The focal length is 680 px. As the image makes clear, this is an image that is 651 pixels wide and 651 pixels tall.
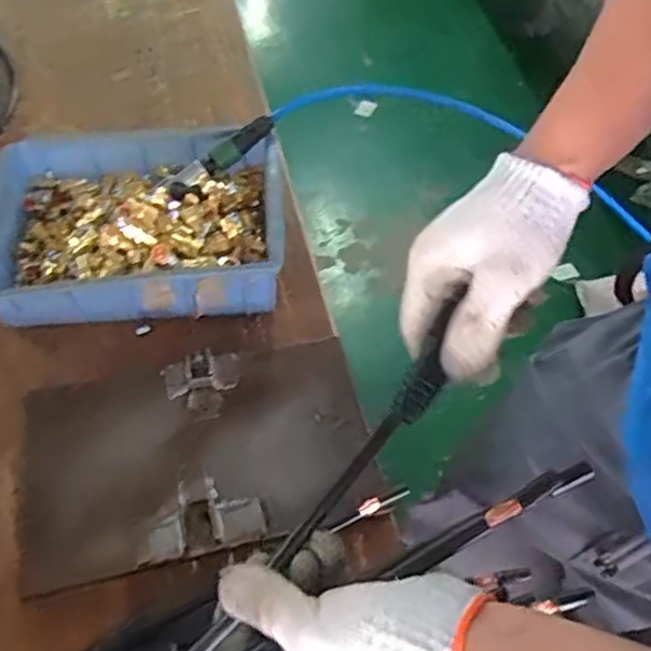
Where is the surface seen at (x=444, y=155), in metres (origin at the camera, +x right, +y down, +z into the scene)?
(0.318, -0.461, 1.865)

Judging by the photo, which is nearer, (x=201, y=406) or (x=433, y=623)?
(x=433, y=623)

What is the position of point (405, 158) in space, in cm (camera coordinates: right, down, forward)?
(22.0, -46.4, 190.6)

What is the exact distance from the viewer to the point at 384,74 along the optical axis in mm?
2283

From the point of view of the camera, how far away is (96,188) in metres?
0.737

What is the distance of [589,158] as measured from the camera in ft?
1.363

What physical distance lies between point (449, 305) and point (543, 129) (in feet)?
0.387

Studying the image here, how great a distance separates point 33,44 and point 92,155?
35.5cm

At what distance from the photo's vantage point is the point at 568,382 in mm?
591

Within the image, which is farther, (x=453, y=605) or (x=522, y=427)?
(x=522, y=427)

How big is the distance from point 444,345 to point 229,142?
386 mm

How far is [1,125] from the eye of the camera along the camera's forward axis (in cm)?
84.6

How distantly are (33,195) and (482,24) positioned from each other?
199.5 cm

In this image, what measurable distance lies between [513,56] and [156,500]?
2.110 metres

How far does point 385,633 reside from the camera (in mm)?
327

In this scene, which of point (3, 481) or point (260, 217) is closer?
point (3, 481)

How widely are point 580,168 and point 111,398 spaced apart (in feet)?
1.414

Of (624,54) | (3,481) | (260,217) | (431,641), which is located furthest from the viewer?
(260,217)

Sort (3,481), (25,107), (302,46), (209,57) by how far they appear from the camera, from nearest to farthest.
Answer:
1. (3,481)
2. (25,107)
3. (209,57)
4. (302,46)

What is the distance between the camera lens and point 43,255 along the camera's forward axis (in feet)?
2.246

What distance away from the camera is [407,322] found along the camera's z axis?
0.445m

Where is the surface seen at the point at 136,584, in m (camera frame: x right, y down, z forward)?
(-0.148, 0.201, 0.532)

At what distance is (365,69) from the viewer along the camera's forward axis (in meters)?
2.293
